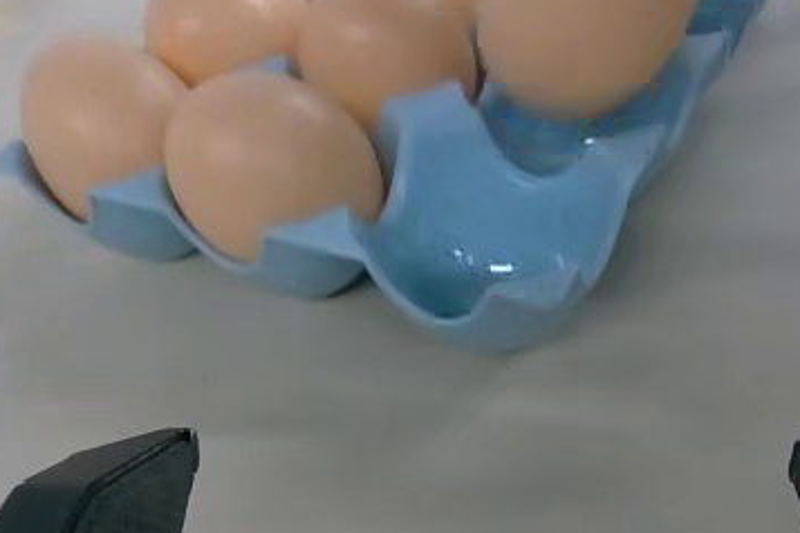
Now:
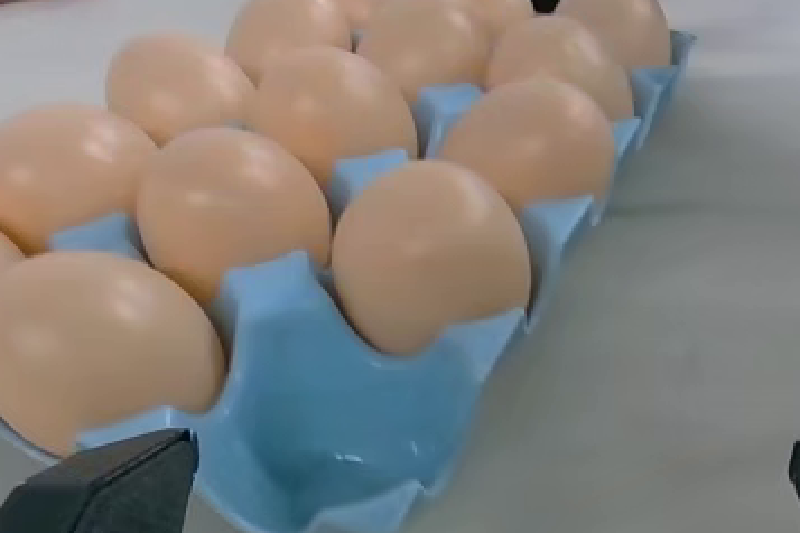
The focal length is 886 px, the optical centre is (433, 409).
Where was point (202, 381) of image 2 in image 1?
[369, 196]
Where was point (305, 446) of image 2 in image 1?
[459, 259]
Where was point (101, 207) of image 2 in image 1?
[264, 51]
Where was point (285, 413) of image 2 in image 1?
[441, 228]
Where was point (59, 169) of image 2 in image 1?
[223, 15]
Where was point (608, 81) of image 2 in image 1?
out of view
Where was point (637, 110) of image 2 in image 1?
out of view
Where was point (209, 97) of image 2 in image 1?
out of view
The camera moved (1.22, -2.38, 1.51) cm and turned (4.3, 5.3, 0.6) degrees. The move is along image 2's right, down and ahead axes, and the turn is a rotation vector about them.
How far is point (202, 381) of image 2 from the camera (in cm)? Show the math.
In image 1: (369, 196)
Lens distortion: small
With the camera's turn undone = (369, 196) rotated by (-4.3, -5.3, -0.6) degrees = (286, 264)
Disparity in y = 264 - 381 = -117 px
Pixels from centre = 264 - 409 = -145 px
Depth = (focal length · move down - pixels from centre · move ahead) / disparity = (886 · (-2.38) - (-145) · 1.51) / (-117) = (-2108.68 - (-218.95)) / (-117) = -1889.73 / (-117) = 16.2 cm
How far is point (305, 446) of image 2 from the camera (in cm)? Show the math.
In image 1: (459, 259)
Lens distortion: small
With the camera's turn undone = (459, 259) rotated by (-4.3, -5.3, -0.6) degrees = (376, 327)
Disparity in y = 327 - 446 = -119 px
Pixels from centre = 327 - 409 = -82 px
Depth = (focal length · move down - pixels from centre · move ahead) / disparity = (886 · (-2.38) - (-82) · 1.51) / (-119) = (-2108.68 - (-123.82)) / (-119) = -1984.86 / (-119) = 16.7 cm
